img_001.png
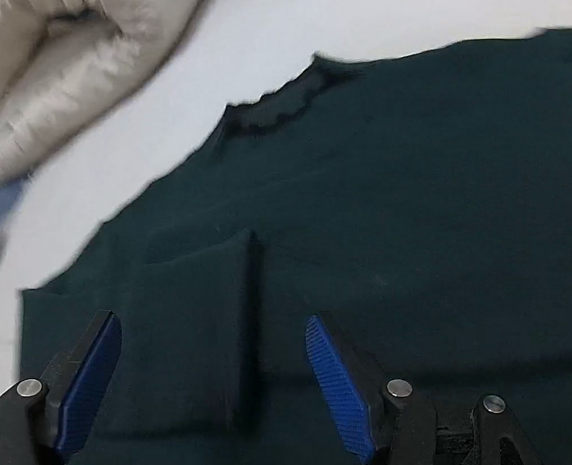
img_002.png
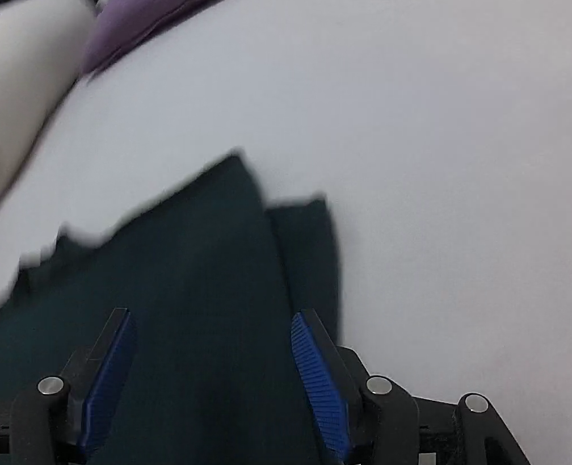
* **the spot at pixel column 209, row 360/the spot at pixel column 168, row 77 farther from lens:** the spot at pixel column 168, row 77
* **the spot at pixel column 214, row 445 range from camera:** 0.118 m
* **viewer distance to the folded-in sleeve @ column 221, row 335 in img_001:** 0.169 m
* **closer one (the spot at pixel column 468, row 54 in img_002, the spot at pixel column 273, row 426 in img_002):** the spot at pixel column 273, row 426 in img_002
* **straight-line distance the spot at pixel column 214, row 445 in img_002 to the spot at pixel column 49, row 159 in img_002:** 0.475 m
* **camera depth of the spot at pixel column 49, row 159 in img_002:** 0.417 m
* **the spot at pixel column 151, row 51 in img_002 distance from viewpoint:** 0.459 m
